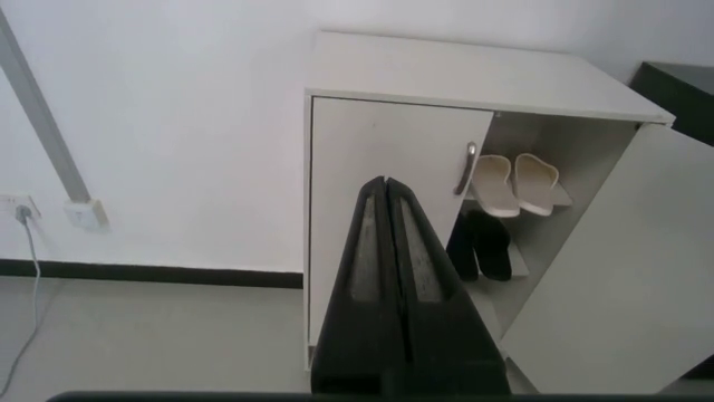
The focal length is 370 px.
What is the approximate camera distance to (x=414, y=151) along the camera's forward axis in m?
0.48

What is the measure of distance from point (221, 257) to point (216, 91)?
0.47m

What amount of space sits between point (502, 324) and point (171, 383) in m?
0.79

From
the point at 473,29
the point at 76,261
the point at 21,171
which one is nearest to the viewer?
the point at 473,29

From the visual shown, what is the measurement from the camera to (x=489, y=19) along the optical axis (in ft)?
2.03

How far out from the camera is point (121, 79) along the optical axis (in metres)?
0.66

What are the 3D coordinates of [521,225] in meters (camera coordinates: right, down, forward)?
(0.372, 0.043, 0.806)

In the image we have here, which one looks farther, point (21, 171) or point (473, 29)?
point (21, 171)

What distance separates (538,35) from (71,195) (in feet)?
3.32

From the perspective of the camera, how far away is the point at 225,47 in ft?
2.08

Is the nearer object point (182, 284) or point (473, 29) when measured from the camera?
point (473, 29)

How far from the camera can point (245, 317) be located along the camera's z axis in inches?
38.13

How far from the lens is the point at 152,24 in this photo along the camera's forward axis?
1.991ft

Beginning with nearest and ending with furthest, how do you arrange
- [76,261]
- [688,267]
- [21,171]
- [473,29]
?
[688,267] < [473,29] < [21,171] < [76,261]

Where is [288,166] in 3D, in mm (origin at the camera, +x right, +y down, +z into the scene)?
(-143, -84, 790)

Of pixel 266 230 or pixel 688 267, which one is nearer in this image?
pixel 688 267

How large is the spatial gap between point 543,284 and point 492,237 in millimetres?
147

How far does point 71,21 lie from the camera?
0.60 metres

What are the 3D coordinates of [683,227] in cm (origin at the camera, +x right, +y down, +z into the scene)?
(43.5, 2.8, 47.4)

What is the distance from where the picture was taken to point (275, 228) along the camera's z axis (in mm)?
906

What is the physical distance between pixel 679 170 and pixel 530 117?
0.31 meters

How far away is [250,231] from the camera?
0.91 m

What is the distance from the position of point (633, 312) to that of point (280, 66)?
27.93 inches
